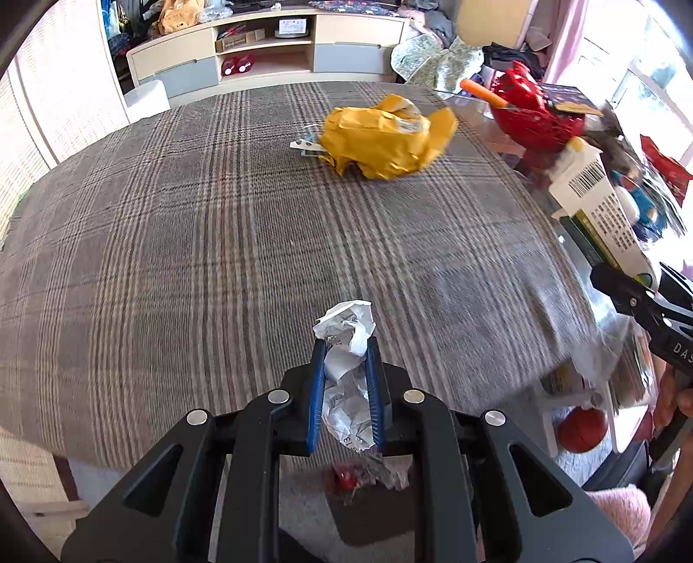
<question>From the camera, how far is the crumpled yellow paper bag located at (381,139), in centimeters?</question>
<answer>20.6 cm</answer>
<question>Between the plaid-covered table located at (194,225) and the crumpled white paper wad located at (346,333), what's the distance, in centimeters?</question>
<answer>19.1 cm</answer>
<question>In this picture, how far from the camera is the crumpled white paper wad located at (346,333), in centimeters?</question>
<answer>11.8 cm</answer>
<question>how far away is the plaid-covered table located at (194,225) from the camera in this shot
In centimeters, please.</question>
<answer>21.9 cm</answer>
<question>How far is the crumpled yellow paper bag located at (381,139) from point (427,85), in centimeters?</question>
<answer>132.9 cm</answer>
